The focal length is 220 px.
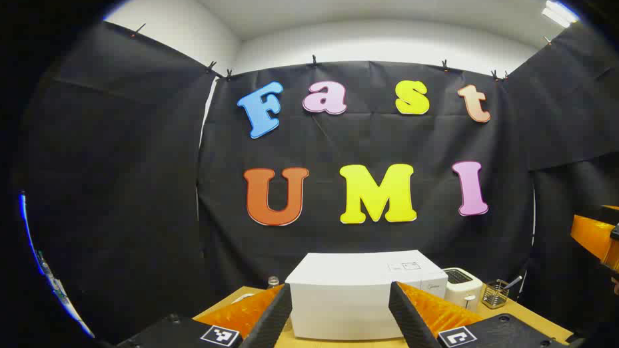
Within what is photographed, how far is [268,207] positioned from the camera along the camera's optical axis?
93.4 cm

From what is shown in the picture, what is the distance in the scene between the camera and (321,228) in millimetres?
889

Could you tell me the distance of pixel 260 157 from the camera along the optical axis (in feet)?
3.299

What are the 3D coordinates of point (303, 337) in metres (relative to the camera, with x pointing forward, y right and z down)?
(0.406, -0.042, 0.482)

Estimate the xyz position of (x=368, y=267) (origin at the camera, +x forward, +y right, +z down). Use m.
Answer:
(0.498, 0.149, 0.281)

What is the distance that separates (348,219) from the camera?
88.7cm

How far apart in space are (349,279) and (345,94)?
0.957m

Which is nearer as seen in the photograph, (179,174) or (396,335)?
(396,335)

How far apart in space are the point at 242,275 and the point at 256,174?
552 millimetres

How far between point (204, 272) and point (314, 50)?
60.09 inches

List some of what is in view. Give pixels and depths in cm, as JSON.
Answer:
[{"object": "white microwave oven", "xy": [348, 302], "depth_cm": 39.3}]

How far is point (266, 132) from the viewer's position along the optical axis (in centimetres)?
103.6

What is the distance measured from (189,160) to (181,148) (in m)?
0.082

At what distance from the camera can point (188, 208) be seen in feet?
2.866

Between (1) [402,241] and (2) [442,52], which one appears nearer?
(1) [402,241]

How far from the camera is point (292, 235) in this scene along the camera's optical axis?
2.922ft

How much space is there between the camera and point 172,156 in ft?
2.749

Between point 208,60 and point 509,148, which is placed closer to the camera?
point 509,148
